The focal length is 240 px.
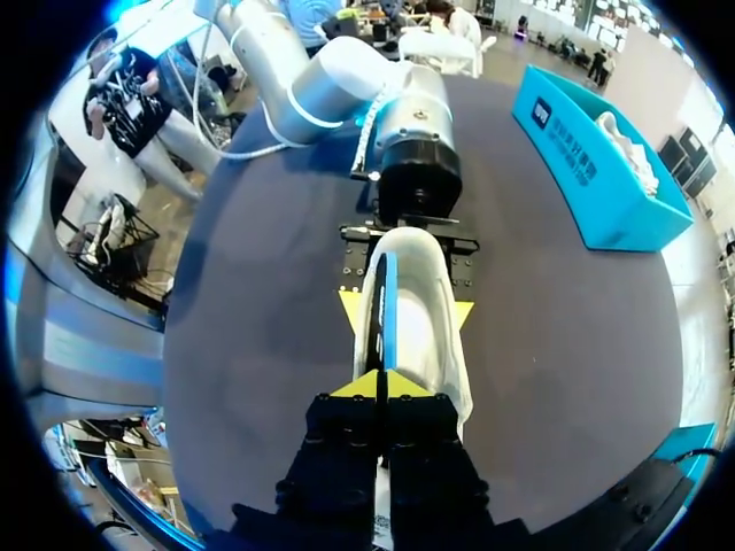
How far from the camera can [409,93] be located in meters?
0.226

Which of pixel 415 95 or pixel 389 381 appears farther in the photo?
pixel 415 95

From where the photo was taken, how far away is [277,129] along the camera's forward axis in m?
0.259

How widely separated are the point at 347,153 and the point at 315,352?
300 millimetres

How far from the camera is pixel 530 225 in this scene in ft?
0.930

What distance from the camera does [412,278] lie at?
161mm

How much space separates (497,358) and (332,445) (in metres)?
0.216

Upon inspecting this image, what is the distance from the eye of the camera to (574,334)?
0.745 ft

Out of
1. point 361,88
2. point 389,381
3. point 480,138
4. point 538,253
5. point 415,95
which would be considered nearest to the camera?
point 389,381

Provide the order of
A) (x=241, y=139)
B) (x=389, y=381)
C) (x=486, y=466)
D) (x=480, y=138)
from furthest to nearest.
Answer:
(x=241, y=139), (x=480, y=138), (x=486, y=466), (x=389, y=381)

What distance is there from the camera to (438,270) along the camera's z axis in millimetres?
150

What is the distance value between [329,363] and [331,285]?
8.6 cm

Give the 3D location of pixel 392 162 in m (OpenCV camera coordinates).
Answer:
(0.006, -0.089, 0.164)

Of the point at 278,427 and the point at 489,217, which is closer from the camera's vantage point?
the point at 278,427

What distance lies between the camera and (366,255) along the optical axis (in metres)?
0.218

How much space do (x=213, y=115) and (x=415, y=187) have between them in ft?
8.804

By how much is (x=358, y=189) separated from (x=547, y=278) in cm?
27.6

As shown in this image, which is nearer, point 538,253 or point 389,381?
point 389,381

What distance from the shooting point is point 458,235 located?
8.47 inches

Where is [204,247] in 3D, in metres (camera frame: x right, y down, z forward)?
(-0.274, -0.054, 0.294)

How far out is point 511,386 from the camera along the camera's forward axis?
0.214 metres

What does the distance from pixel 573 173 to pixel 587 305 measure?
0.679 feet

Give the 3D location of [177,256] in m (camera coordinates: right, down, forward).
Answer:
(-1.423, -0.178, 1.211)
